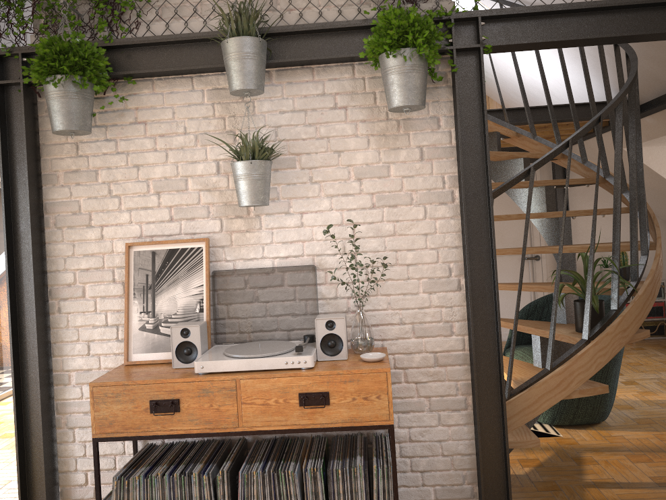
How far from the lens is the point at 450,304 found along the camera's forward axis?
2.90 m

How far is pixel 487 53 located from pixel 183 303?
6.12 ft

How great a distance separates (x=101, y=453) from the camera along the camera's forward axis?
3.02 m

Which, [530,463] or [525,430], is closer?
[525,430]

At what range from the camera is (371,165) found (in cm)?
289

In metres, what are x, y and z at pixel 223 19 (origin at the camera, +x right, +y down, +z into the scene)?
(-0.51, -1.08, 2.76)

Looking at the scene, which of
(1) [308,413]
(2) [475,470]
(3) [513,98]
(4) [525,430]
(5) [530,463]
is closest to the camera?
(1) [308,413]

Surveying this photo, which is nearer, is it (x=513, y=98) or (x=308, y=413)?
(x=308, y=413)

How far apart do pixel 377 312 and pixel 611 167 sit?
16.9ft

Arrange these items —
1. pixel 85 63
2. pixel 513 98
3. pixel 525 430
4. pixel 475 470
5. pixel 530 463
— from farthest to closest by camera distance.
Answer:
pixel 513 98 → pixel 530 463 → pixel 525 430 → pixel 475 470 → pixel 85 63

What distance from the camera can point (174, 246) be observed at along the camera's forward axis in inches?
115

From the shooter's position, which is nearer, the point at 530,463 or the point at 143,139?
the point at 143,139

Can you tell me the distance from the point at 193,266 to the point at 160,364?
48 cm

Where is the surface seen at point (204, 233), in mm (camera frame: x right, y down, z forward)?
(-634, -81, 2952)

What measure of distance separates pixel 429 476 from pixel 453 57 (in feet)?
6.57

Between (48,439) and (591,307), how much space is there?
2.89m

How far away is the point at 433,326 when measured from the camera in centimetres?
291

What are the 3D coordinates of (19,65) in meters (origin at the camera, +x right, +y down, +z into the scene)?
(-1.52, -0.89, 2.87)

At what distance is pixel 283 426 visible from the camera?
2501mm

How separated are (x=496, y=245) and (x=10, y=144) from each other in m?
5.89

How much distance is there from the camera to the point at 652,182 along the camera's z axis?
6.52 meters

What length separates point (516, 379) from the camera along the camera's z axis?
131 inches

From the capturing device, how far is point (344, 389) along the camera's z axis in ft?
8.14
